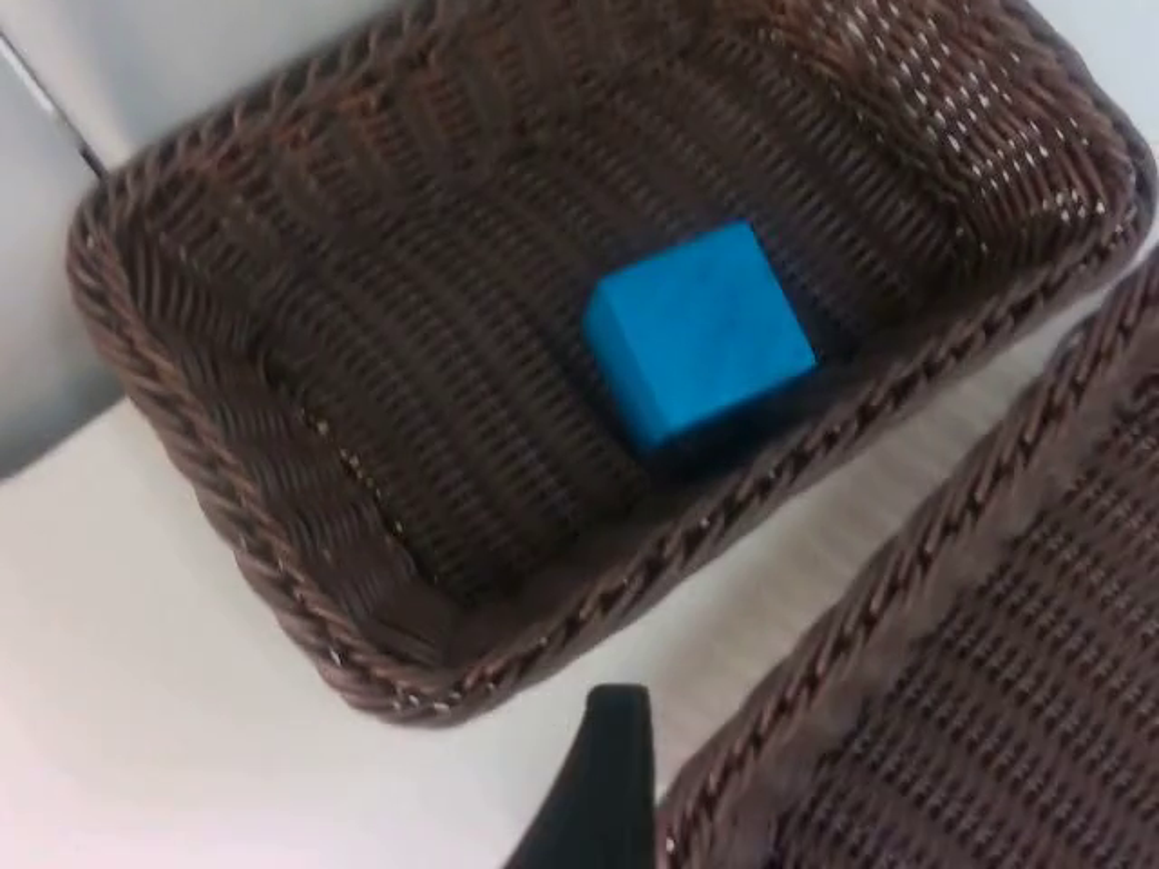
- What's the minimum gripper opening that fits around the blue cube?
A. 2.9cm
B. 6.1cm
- B. 6.1cm
